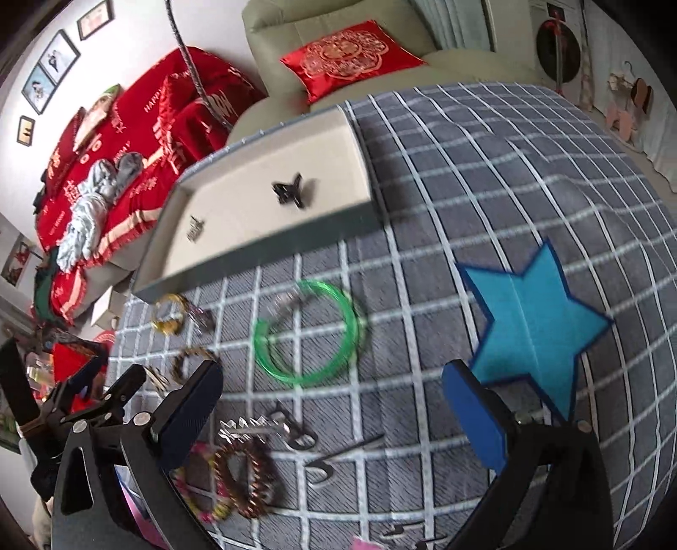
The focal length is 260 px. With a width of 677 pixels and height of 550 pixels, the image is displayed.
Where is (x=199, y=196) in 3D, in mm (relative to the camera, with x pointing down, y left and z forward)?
(-148, 211, 358)

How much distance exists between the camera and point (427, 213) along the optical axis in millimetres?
197

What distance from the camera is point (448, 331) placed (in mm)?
151

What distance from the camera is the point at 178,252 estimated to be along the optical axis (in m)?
0.30

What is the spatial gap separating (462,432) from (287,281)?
170 mm

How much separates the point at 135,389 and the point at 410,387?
211 mm

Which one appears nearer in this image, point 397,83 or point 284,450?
point 284,450

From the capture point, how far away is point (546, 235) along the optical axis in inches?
5.90

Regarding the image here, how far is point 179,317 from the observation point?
0.796 feet

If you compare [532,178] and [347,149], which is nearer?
[532,178]

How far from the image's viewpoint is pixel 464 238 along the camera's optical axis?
0.17 meters

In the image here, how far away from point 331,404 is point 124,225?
4.233ft

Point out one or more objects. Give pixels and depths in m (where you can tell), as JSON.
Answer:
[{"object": "silver heart pendant", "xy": [196, 227], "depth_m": 0.295}, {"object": "blue felt star", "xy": [533, 322], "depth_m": 0.131}, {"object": "black hair clip", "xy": [290, 195], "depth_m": 0.246}, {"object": "yellow bracelet", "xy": [169, 315]}, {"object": "green bangle", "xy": [309, 334]}, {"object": "cream-lined tray", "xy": [262, 211], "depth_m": 0.267}]

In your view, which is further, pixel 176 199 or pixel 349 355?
pixel 176 199

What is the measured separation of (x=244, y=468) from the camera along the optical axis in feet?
0.49

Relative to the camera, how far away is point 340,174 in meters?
0.26

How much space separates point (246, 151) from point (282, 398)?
0.33 m

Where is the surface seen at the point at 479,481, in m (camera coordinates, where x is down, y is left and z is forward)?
(0.110, -0.085, 0.100)
